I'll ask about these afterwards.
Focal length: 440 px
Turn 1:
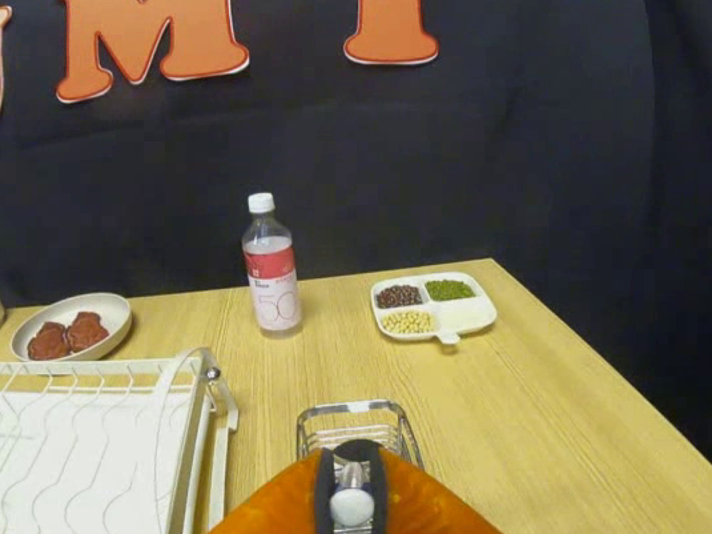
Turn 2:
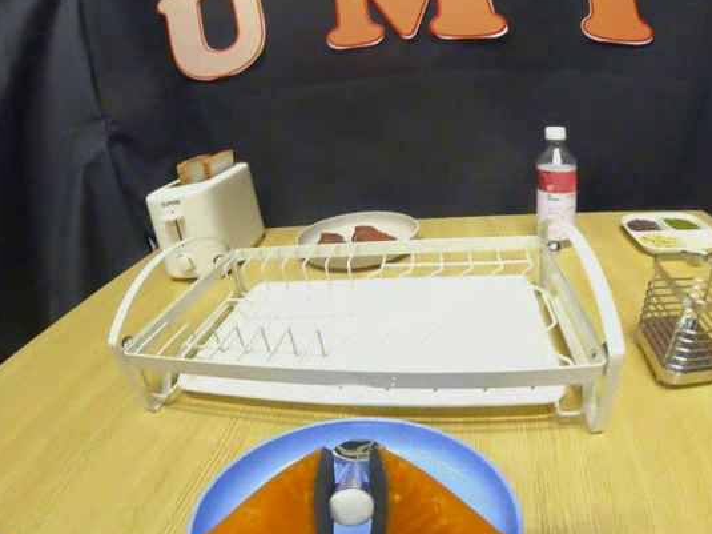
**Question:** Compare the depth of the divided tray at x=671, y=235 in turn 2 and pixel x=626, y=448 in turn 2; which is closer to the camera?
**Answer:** pixel x=626, y=448 in turn 2

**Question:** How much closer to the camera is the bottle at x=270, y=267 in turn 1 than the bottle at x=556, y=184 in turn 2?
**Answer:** 7.3 cm

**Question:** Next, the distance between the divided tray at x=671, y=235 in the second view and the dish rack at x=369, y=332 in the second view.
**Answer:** about 48.0 cm

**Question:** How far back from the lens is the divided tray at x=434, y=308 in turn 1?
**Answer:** about 50.9 cm

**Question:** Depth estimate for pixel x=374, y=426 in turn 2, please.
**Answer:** about 27.9 cm

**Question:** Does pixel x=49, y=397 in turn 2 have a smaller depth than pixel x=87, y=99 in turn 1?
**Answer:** yes

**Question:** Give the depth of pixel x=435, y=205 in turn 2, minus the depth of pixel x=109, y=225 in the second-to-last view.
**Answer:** 17.7 cm

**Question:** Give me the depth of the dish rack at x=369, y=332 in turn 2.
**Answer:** about 44.4 cm

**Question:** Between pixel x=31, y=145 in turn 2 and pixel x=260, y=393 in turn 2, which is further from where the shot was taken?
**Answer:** pixel x=31, y=145 in turn 2

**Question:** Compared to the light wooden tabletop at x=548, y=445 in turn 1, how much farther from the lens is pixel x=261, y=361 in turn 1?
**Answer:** about 15.7 cm

